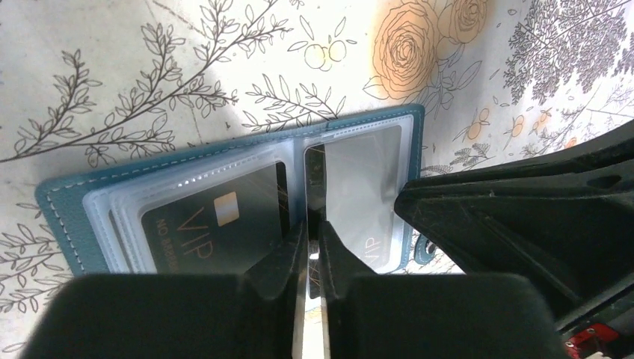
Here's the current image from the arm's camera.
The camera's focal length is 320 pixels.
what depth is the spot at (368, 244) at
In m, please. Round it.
0.18 m
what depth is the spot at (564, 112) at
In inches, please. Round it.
10 in
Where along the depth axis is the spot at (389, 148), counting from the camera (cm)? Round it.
16 cm
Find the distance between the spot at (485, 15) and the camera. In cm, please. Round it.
16 cm
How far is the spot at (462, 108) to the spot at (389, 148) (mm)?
57 mm
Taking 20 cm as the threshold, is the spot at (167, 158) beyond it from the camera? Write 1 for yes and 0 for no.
0
